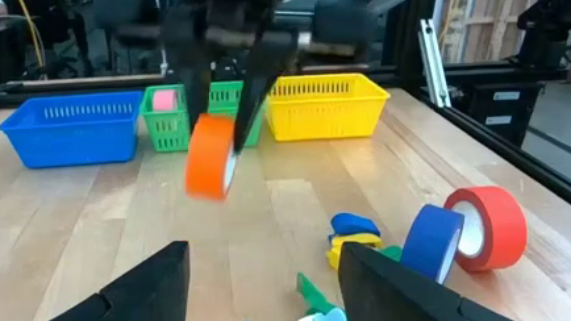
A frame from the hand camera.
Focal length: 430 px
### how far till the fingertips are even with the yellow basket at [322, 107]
42.3 cm

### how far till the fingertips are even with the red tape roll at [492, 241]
16.6 cm

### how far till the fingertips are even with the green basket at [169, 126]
40.2 cm

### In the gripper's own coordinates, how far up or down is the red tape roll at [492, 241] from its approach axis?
down 8.0 cm

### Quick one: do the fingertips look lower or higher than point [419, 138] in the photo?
lower

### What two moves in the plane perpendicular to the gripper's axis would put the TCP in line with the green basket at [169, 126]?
left 7.6 cm, down 5.1 cm

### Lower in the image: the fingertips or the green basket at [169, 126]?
the fingertips

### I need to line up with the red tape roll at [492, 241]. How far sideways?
right 17.5 cm

